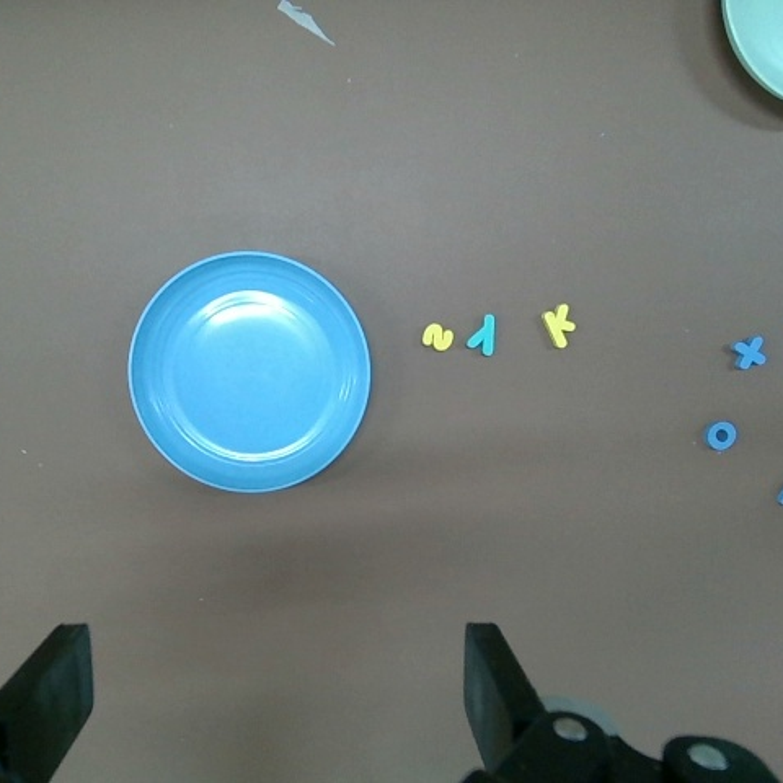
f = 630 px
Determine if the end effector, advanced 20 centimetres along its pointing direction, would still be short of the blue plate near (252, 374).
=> Yes.
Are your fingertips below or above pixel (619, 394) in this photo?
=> Below.
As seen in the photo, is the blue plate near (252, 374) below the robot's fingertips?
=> No.
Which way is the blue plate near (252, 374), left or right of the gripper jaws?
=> Left.
